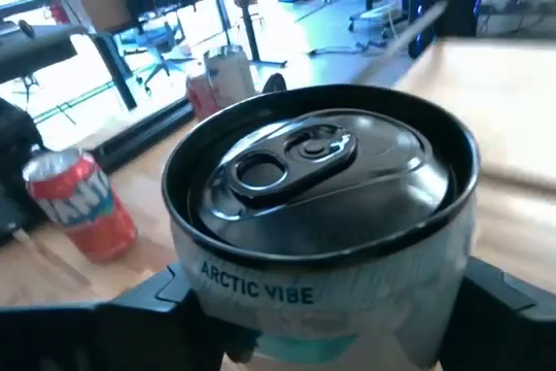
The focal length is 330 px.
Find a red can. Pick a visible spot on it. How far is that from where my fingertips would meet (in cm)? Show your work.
Where the fingertips would meet: at (331, 241), depth ≈ 10.9 cm
Red can: at (69, 187), depth ≈ 31.7 cm
Forward = object depth − fingertip depth = 31.7 − 10.9 = 20.8 cm
Right of the fingertips ≈ -23.1 cm
Down from the fingertips ≈ -1.6 cm
Total distance = √(forward² + right² + down²) = √(20.8² + (-23.1)² + (-1.6)²) = 31.1 cm
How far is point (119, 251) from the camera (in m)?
0.379
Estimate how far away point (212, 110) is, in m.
0.475
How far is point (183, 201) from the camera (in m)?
0.071
